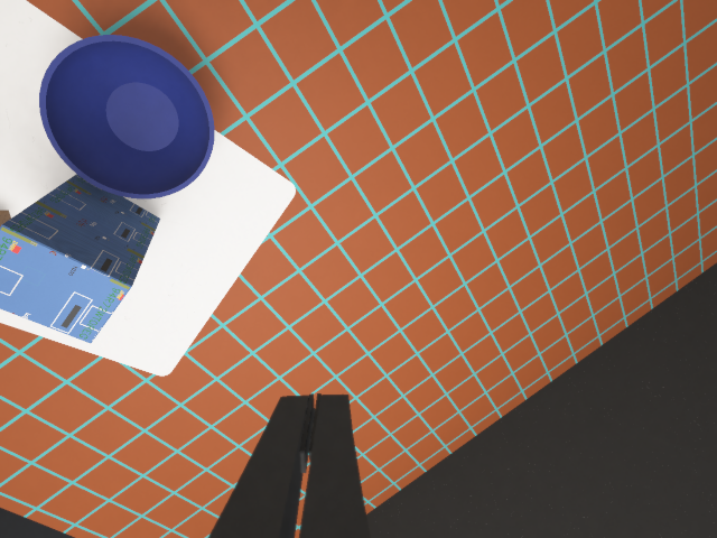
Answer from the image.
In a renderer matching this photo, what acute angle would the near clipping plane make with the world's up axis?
About 59°
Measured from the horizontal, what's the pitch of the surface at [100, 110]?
About 49°
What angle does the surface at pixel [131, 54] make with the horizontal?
About 63°
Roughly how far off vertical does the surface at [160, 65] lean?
About 27°
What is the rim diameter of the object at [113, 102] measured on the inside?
About 10.9 cm
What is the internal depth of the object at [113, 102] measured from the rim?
About 4.8 cm
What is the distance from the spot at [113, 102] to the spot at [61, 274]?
About 16.9 cm
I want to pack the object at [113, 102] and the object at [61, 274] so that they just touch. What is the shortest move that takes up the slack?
About 1.3 cm
